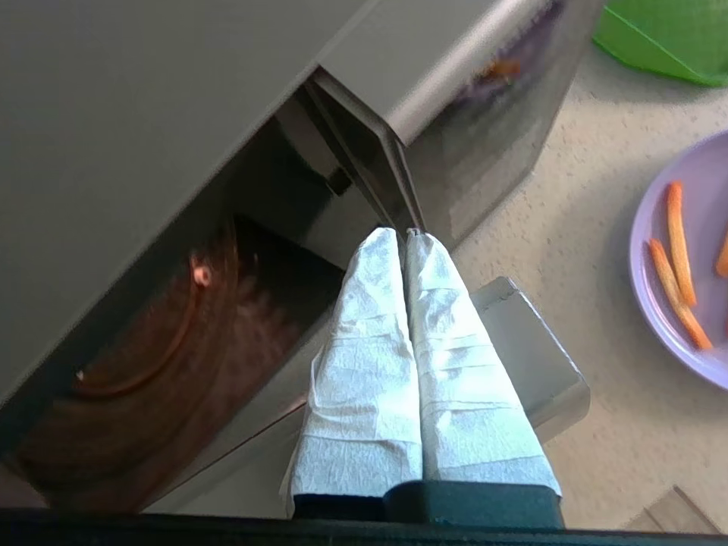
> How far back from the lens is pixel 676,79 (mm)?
The depth is 376 millimeters.
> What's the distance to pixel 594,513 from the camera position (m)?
It's 0.342 meters away.
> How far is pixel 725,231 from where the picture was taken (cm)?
Roughly 35.7 centimeters from the viewpoint.
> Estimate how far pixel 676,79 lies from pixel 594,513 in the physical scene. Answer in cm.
About 32.9 centimeters apart.
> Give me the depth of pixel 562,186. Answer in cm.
38.2 centimeters, roughly.
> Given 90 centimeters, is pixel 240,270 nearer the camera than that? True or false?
true
